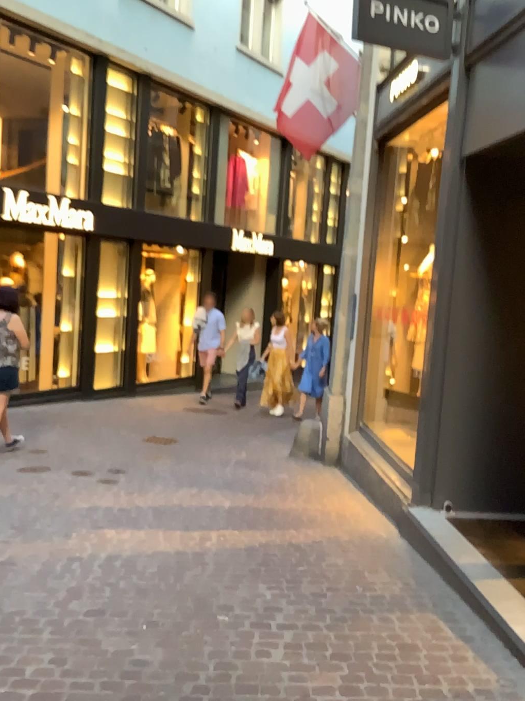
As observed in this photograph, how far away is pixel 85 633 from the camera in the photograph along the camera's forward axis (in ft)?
11.3

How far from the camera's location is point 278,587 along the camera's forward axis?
163 inches

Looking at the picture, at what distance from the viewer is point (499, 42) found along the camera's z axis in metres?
4.47

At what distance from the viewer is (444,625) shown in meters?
3.69

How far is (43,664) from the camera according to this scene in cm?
311

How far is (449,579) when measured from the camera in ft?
14.2

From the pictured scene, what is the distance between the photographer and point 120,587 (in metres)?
4.05

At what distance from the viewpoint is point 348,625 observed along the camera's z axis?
3634 mm

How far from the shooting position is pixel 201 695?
9.50ft
